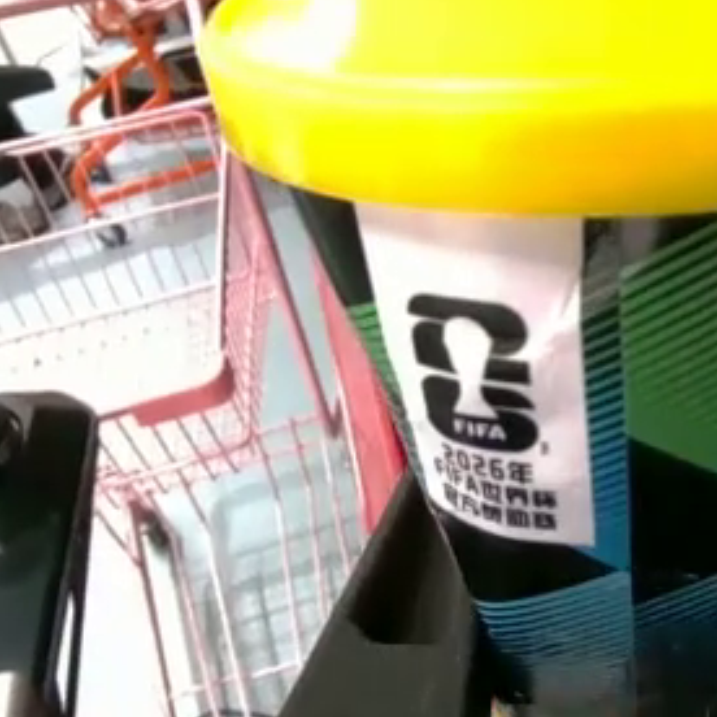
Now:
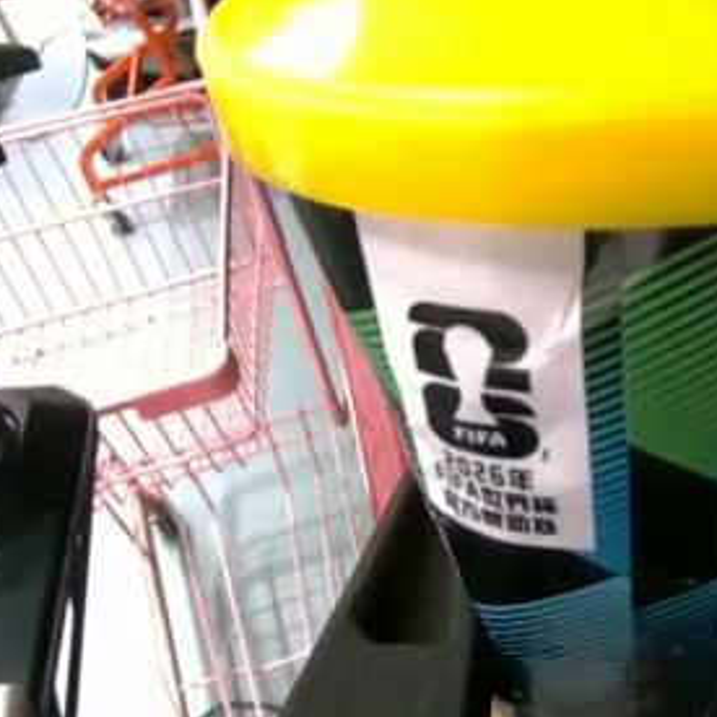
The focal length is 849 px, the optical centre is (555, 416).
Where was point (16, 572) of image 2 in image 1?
[21, 567]
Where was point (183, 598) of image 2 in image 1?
[173, 608]
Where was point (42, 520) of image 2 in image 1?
[46, 518]
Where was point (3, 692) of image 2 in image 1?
[8, 680]
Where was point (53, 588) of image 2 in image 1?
[55, 583]
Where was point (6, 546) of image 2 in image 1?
[11, 543]
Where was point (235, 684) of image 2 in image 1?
[223, 692]
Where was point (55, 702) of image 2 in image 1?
[57, 692]
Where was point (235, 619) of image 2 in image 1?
[224, 629]
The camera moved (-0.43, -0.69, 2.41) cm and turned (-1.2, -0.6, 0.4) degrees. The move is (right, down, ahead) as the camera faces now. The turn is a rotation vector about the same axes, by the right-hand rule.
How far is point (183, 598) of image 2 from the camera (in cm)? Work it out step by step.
In image 1: (173, 608)
Lens distortion: small
Corrected for the turn = (173, 608) rotated by (1.2, 0.6, -0.4) degrees = (187, 591)
Shift in y = 591 - 598 = -7 px, too small to triangulate
Depth by eye ~ 132.9 cm
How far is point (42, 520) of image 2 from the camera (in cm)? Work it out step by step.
In image 1: (46, 518)
Lens distortion: small
Corrected for the turn = (46, 518) rotated by (1.2, 0.6, -0.4) degrees = (60, 503)
Shift in x = 60 - 42 = 18 px
Pixels from centre = 60 - 555 = -495 px
Depth = (focal length * move right - pixels from centre * move ahead) / shift = (849 * (-0.43) - (-495) * 2.41) / 18 = (-365.07 - (-1192.95)) / 18 = 827.88 / 18 = 46.0 cm
